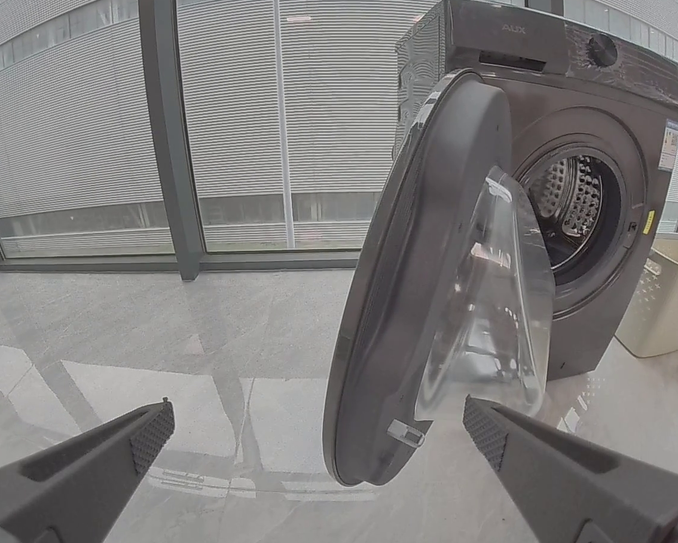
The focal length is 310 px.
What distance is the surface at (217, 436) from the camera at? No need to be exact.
651 millimeters
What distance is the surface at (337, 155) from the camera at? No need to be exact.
1188 millimeters
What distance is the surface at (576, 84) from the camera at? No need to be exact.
400 millimeters
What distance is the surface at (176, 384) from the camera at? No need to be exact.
776 millimeters
